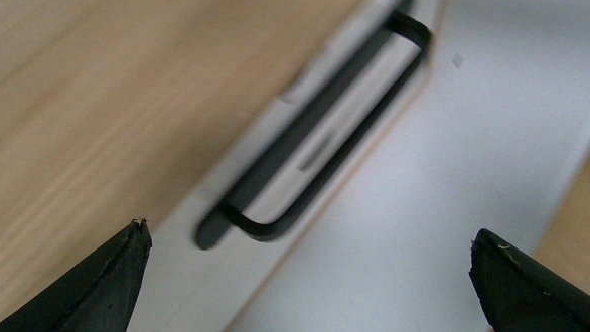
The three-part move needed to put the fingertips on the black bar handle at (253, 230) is 2 centimeters left, 7 centimeters down and 7 centimeters forward.
